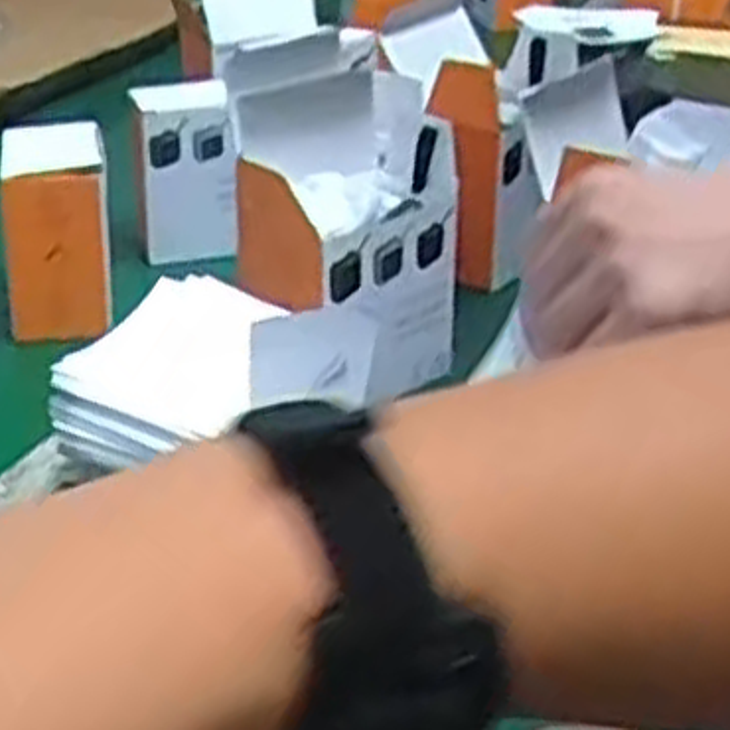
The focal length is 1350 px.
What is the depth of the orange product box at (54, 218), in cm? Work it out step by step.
Edge pixels: (50, 123), (60, 341)
Actual size ≈ 14.2 cm
Apparent size = √((60 - 50)² + (341 - 123)²) = 218 px
Depth = focal length · actual size / apparent size = 1350 · 14.2 / 218 = 87.9 cm
